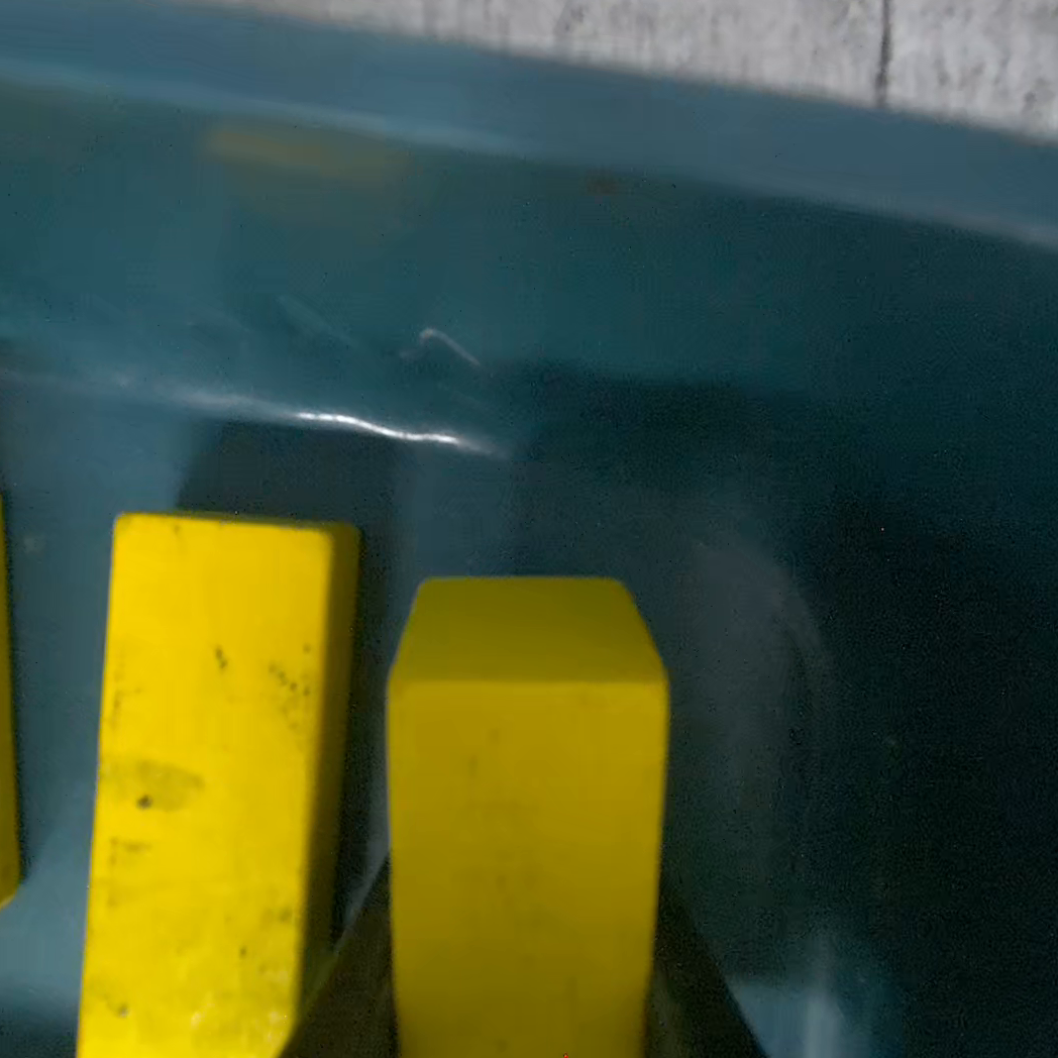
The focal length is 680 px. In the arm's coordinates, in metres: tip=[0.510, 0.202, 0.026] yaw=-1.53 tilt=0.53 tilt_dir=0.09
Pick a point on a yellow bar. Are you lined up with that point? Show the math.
Yellow bar: pixel (523, 826)
Spot straight below the gripper: (525, 880)
Offset right in the image ≈ 0.001 m
Offset up in the image ≈ 0.019 m
Image right, in the arm's axes = (cos(yaw), sin(yaw)) = (cos(-1.53), sin(-1.53)) = (0.041, -0.999)
Image up, in the arm's axes = (-sin(yaw), cos(yaw)) = (0.999, 0.041)
Move = offset right × image right + offset up × image up = 0.001 × (0.041, -0.999) + 0.019 × (0.999, 0.041) = (0.019, 0.000) m
New position = tip + move = (0.510, 0.202) + (0.019, 0.000) = (0.529, 0.202) m
Length of the move = √(0.019² + 0.000²) = 0.019 m
Lined up (within 0.02 m)? 0.019 < 0.02, so yes
